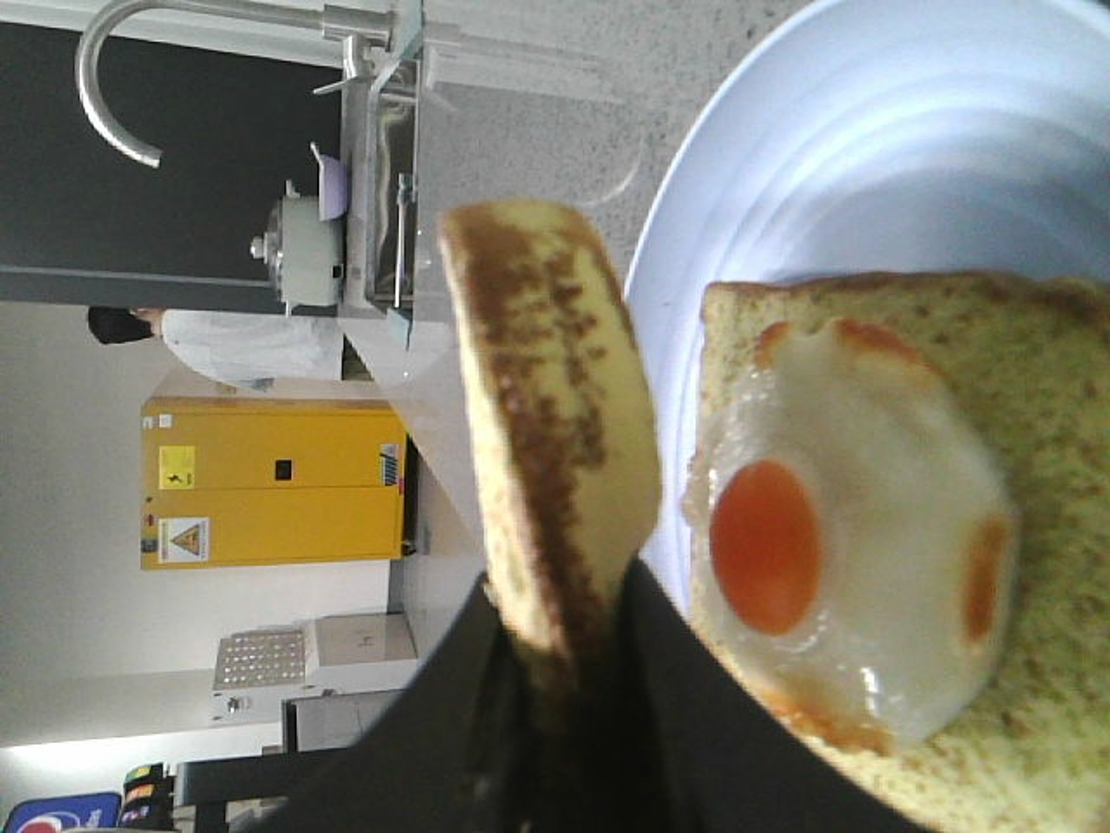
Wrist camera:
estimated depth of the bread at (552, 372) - 0.092 m
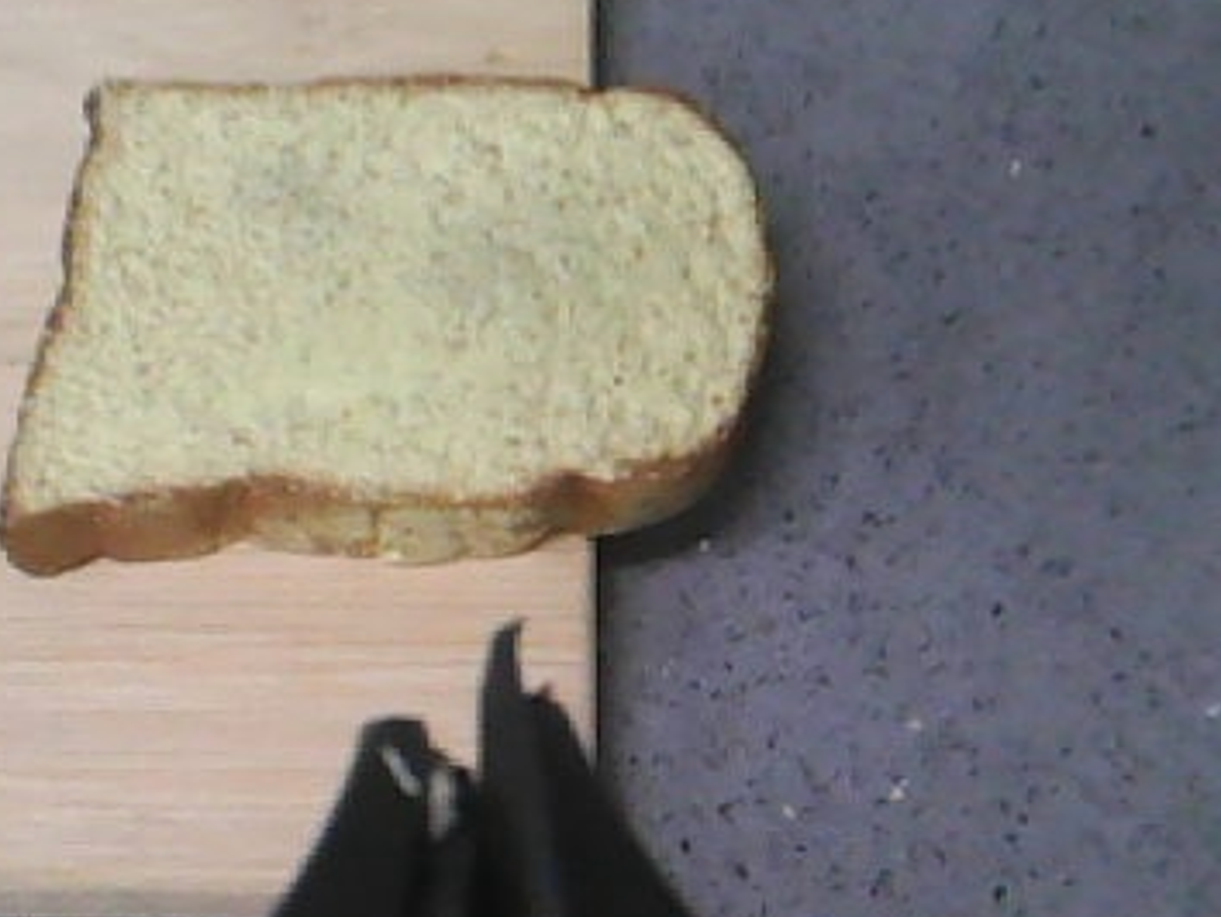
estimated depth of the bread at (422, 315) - 0.326 m
